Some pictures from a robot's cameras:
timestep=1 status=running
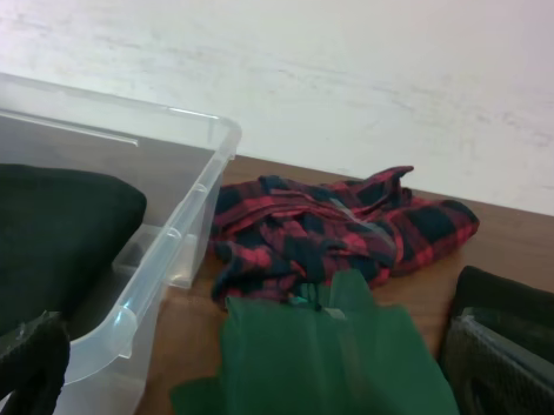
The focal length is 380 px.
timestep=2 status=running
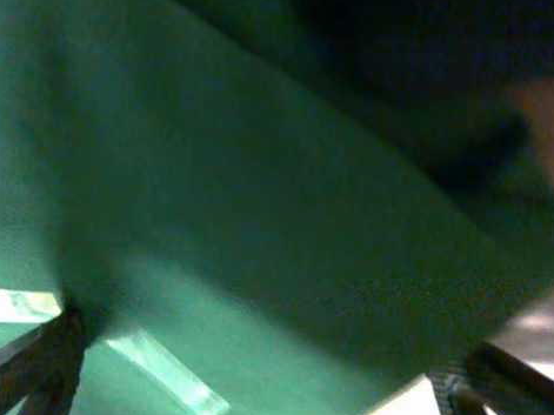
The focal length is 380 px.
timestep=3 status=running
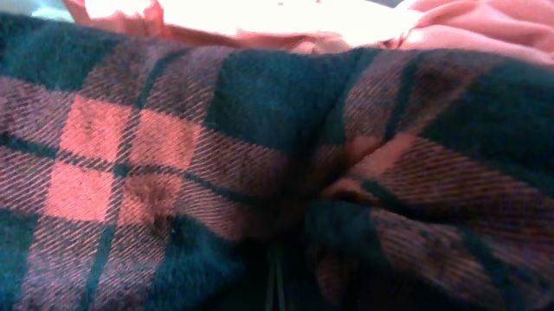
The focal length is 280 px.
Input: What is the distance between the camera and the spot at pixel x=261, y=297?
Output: Roughly 57 mm
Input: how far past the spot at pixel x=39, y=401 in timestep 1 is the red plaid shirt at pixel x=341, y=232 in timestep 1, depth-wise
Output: Roughly 302 mm
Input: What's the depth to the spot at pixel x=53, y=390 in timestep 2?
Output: Roughly 78 mm
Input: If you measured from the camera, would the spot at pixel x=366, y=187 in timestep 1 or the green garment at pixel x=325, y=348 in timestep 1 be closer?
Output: The green garment at pixel x=325, y=348 in timestep 1
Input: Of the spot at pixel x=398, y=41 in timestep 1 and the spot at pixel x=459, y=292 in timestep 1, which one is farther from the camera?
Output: The spot at pixel x=398, y=41 in timestep 1
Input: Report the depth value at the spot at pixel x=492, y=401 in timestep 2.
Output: Roughly 75 mm
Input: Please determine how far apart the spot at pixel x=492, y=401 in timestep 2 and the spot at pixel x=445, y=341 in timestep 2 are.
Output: Roughly 16 mm
